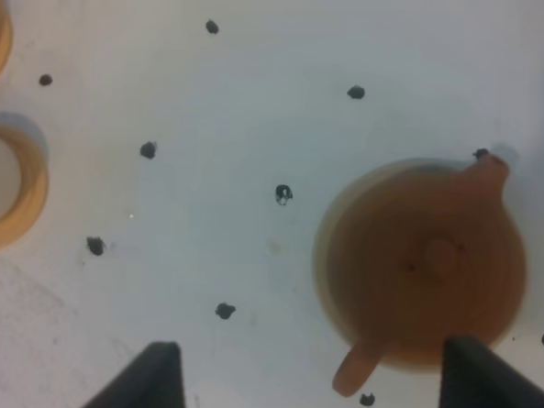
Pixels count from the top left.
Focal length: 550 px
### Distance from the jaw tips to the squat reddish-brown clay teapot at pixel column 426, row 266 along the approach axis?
4.0 in.

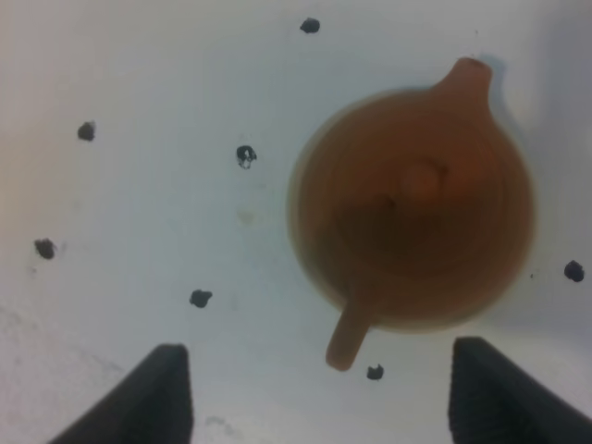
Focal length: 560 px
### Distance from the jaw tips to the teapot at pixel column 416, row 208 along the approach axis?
3.0 in.

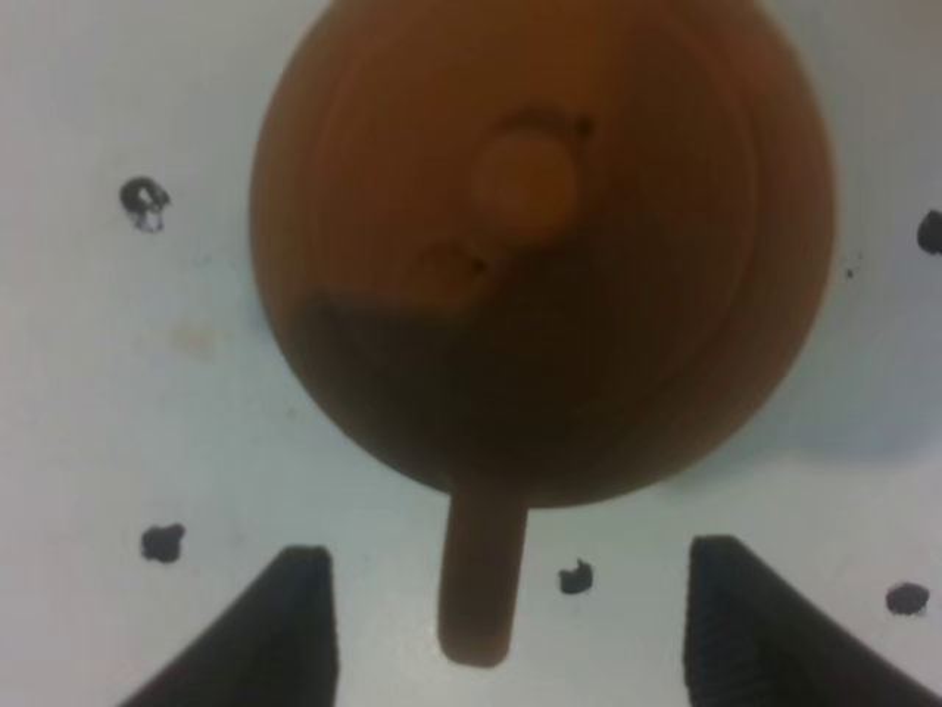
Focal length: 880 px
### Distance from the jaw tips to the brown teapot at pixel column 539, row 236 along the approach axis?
0.3 in.

